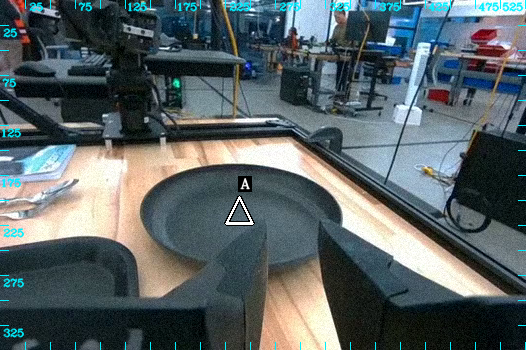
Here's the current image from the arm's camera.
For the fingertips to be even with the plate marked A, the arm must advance 304 mm.
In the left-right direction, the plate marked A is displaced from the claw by 49 mm to the left.
